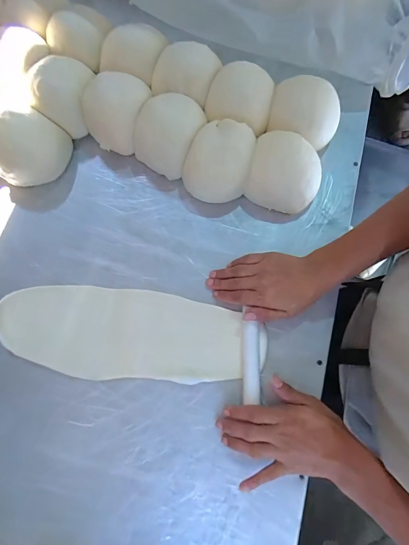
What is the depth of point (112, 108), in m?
0.429
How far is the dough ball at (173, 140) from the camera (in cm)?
46.2
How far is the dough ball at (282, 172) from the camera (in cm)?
44.7
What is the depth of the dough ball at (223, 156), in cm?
44.8
